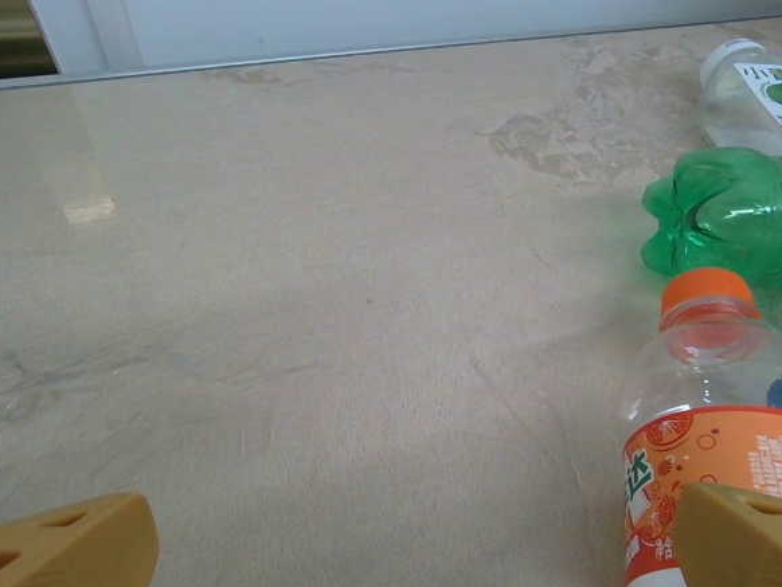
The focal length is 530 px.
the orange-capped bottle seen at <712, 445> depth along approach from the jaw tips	3 cm
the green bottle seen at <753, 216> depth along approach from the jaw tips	13 cm
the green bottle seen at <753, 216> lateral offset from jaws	14 cm to the right
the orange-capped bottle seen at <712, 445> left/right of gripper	Right
